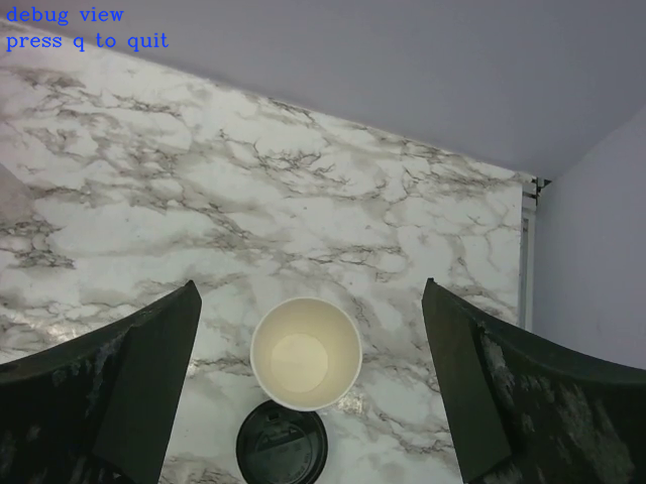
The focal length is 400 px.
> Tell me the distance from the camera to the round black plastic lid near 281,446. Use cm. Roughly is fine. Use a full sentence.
The camera depth at the round black plastic lid near 281,446 is 41 centimetres.
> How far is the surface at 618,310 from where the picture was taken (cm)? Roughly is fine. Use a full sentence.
In this image, the depth of the surface at 618,310 is roughly 43 centimetres.
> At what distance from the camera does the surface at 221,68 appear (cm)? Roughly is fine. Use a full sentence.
Measured from the camera, the surface at 221,68 is 58 centimetres away.
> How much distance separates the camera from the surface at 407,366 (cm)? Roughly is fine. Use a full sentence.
The z-distance from the camera to the surface at 407,366 is 48 centimetres.
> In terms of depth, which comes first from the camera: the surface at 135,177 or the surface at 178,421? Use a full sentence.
Comparing the surface at 135,177 and the surface at 178,421, the smaller distance from the camera belongs to the surface at 178,421.
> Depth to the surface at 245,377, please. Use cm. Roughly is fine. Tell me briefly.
The surface at 245,377 is at a depth of 45 centimetres.
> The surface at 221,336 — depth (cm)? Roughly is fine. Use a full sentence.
The range from the camera to the surface at 221,336 is 46 centimetres.
